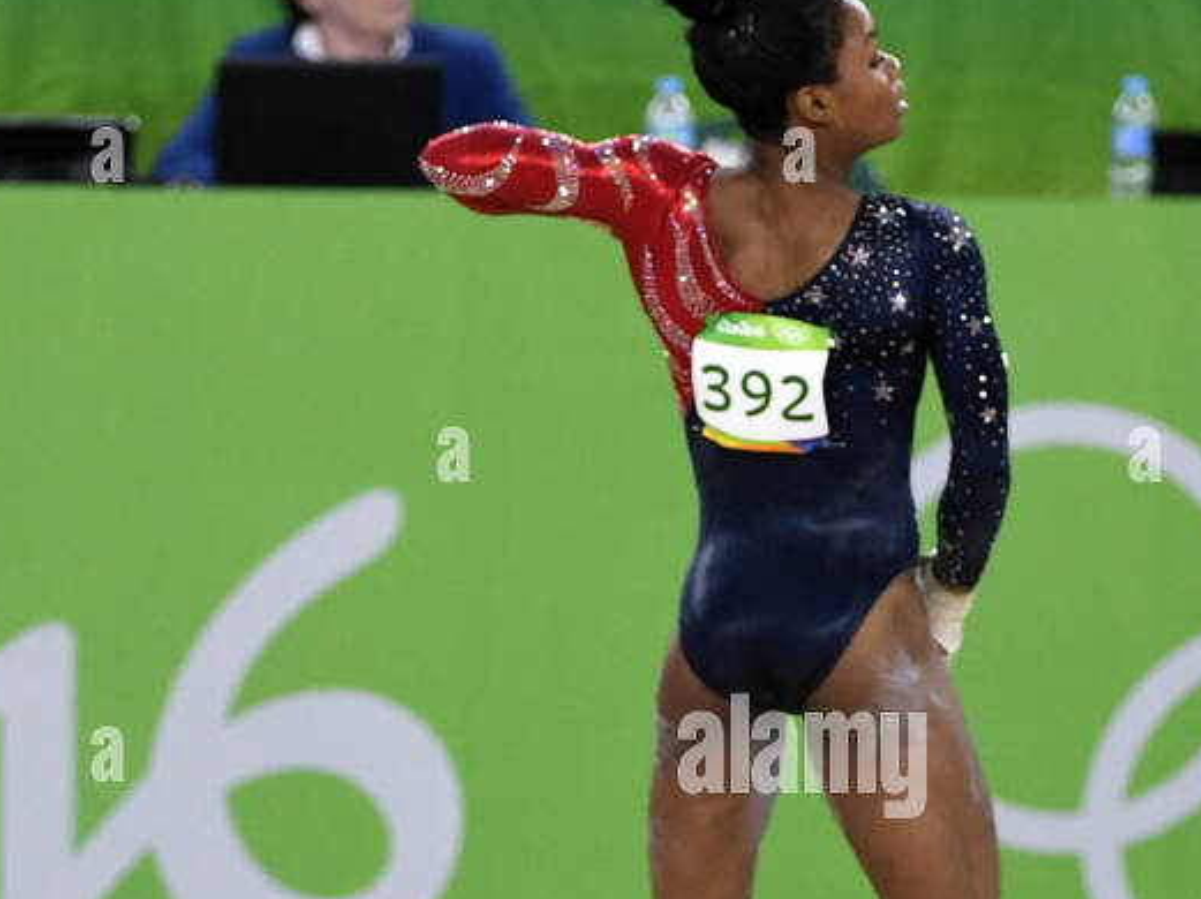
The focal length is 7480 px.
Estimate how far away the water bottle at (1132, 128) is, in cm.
1535.9
